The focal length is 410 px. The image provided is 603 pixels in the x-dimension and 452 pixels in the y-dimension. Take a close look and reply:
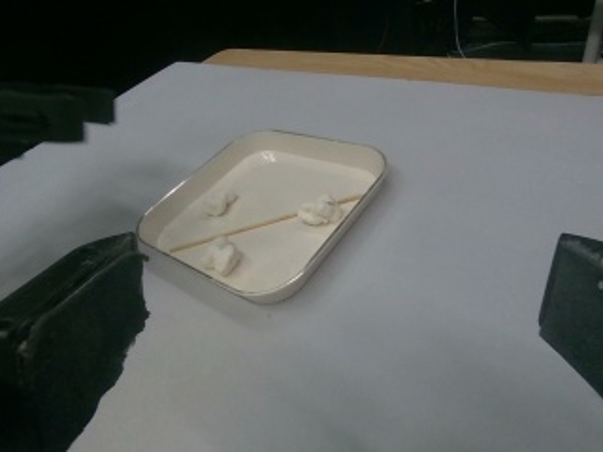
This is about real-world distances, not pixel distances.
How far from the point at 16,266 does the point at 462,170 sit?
0.361 metres

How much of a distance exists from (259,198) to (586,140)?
0.774 ft

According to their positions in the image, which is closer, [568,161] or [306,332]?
[306,332]

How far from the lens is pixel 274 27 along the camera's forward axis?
3.943 feet

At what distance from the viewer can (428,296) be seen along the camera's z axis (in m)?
0.221

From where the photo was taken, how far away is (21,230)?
376mm

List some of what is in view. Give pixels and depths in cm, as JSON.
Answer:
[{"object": "tray", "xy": [277, 179], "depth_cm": 33.2}]

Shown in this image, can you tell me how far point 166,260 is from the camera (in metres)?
0.294

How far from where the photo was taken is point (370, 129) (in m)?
0.359

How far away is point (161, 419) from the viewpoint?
205 millimetres

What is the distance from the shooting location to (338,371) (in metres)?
0.202

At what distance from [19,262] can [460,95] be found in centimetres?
40.5

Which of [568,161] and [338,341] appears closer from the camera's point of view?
[338,341]

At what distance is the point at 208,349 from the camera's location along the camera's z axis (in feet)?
0.754

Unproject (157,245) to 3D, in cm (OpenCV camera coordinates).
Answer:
(-10.8, 1.5, 30.5)

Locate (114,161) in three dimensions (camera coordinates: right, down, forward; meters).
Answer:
(-0.201, -0.070, 0.437)

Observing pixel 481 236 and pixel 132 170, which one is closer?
pixel 481 236

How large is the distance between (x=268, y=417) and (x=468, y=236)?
0.497 ft
